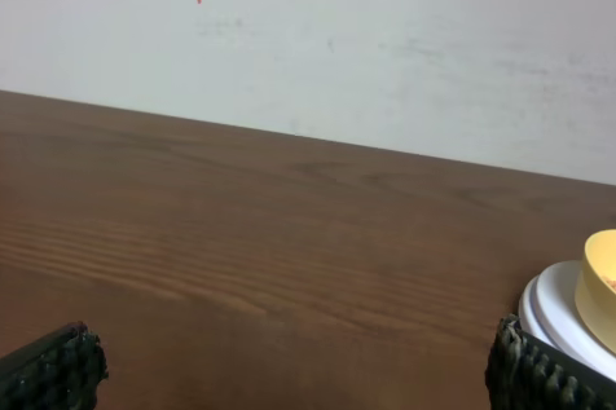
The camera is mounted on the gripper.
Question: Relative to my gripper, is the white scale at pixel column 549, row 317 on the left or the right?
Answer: right

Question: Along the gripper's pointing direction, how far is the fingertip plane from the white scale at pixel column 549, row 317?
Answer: about 0.165 metres

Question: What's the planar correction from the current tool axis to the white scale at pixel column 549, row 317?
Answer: right 0.182 metres, down 0.135 metres

